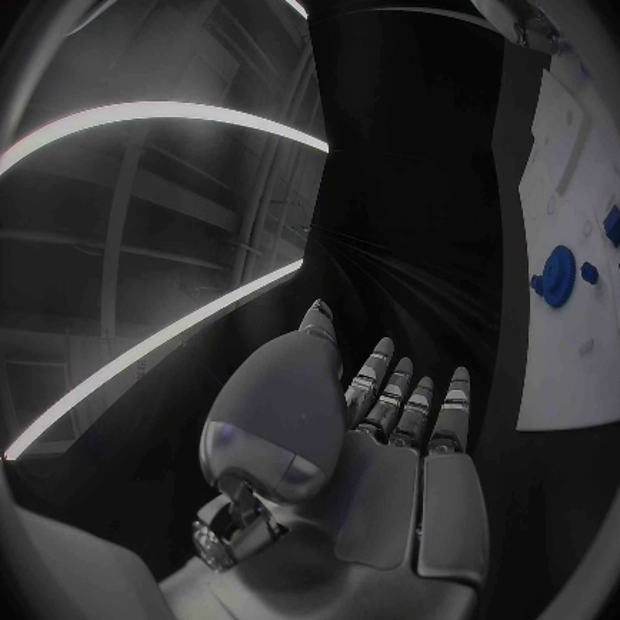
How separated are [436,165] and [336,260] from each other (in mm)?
818

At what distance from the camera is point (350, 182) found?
1279 millimetres

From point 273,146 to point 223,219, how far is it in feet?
3.298

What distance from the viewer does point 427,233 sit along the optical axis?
0.963 metres

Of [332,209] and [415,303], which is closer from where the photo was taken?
[415,303]

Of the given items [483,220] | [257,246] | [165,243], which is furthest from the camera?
[257,246]

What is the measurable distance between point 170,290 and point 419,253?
2.575 metres

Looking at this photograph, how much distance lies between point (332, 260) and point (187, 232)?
1.748 m

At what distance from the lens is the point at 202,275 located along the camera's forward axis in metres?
2.334

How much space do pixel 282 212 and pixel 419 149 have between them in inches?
81.29

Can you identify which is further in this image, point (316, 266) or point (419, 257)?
point (316, 266)

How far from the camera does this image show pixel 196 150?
1.697m

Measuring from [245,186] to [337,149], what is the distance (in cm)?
155.2

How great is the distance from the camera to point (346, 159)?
4.202 ft

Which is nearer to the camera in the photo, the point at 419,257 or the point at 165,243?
the point at 419,257

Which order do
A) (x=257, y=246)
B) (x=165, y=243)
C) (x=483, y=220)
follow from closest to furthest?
(x=483, y=220) → (x=165, y=243) → (x=257, y=246)

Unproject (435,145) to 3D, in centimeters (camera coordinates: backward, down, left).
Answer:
(-84.0, -78.4, -72.4)

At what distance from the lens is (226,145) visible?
195.6cm

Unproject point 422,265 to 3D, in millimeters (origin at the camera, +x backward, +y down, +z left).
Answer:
(-993, -210, -643)

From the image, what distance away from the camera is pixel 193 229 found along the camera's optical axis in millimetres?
1989

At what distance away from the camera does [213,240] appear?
2.248 meters

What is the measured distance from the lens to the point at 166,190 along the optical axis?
1.485m

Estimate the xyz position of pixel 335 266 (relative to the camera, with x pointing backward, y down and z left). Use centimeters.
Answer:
(-128.6, -23.5, -16.7)
